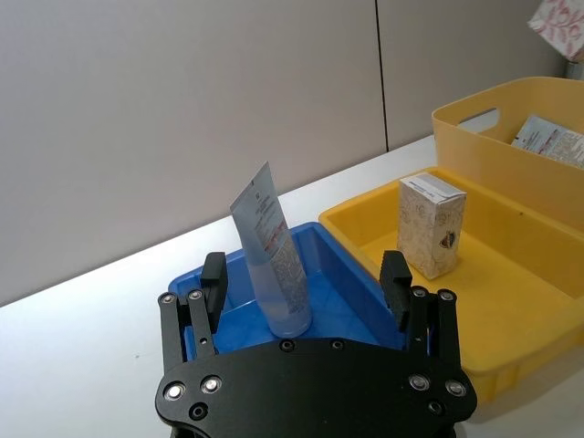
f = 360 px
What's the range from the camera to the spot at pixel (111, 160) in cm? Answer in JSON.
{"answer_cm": 44.2}
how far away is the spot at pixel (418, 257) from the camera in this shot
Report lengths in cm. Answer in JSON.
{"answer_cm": 38.3}
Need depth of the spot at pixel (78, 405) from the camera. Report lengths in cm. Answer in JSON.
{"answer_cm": 34.0}
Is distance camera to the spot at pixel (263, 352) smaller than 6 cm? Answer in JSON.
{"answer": false}
